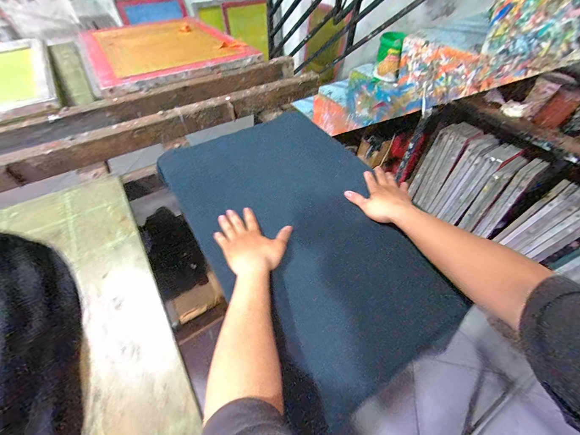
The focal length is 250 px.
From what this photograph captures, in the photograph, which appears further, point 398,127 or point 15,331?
point 398,127

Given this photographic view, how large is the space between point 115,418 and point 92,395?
1.65 inches

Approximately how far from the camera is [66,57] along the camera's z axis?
93.2 centimetres

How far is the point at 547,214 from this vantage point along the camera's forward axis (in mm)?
940

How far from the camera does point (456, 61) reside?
899 millimetres

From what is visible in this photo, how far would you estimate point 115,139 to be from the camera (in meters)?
0.568

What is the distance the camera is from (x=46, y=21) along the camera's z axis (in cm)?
180.8

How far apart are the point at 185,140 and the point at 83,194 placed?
0.254 meters

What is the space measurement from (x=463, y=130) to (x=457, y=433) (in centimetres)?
121.9

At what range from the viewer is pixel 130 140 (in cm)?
58.7

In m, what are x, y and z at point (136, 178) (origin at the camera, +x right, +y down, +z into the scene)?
(-0.374, -0.094, 0.608)

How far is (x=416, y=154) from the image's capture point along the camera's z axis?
52.85 inches

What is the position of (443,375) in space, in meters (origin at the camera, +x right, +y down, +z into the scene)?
(0.660, 0.675, 1.073)

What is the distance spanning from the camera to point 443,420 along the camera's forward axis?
39.18 inches

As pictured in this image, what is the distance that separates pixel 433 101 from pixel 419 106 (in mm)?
55

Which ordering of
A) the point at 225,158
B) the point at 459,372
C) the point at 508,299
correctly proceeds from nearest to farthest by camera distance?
the point at 508,299 → the point at 225,158 → the point at 459,372

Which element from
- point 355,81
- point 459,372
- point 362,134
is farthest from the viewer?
point 362,134

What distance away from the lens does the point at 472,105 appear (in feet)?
3.103

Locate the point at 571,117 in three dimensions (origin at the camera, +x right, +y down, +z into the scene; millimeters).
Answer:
(932, -331, 827)

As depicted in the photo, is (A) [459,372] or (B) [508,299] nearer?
(B) [508,299]

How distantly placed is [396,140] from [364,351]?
3.853 feet

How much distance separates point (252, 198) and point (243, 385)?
1.713 ft

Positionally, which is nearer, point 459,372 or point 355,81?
point 459,372
